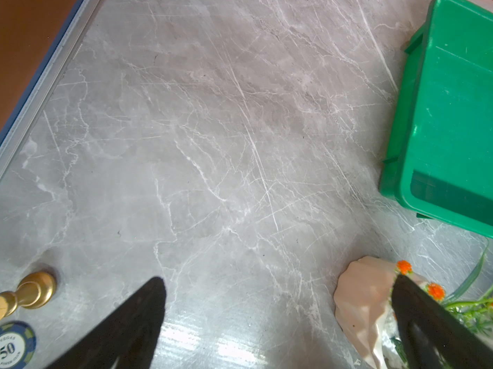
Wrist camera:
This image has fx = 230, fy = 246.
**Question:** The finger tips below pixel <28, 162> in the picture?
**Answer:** Yes.

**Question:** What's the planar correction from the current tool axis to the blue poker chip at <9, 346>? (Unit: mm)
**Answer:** Left by 238 millimeters, then down by 144 millimeters.

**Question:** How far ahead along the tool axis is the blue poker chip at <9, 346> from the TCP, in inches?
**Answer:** 2.0 inches.

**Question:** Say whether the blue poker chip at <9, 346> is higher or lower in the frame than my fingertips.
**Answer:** Lower.

